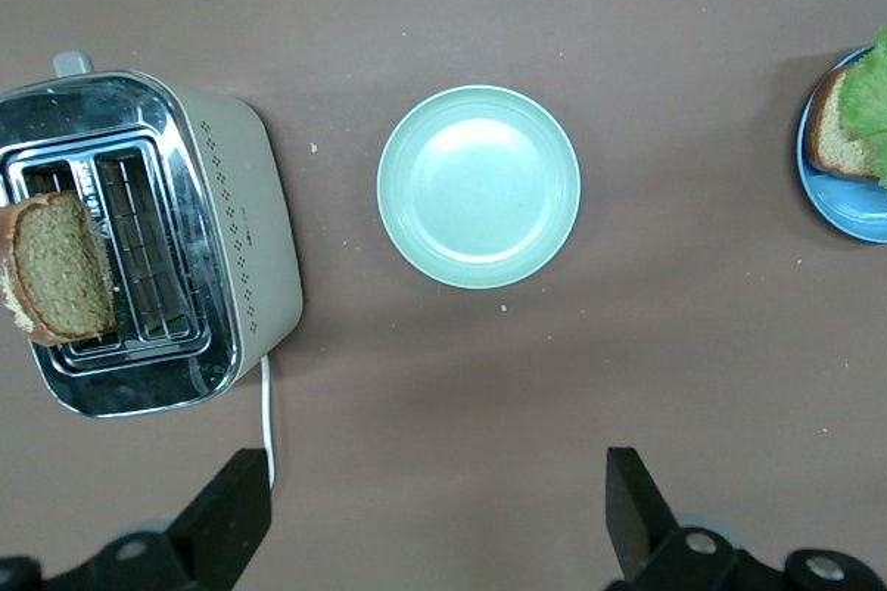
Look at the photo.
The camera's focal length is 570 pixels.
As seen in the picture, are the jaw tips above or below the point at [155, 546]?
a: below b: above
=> b
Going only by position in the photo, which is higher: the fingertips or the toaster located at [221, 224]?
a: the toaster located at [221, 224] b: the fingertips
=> a
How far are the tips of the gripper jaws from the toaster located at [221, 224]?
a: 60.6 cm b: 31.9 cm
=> b
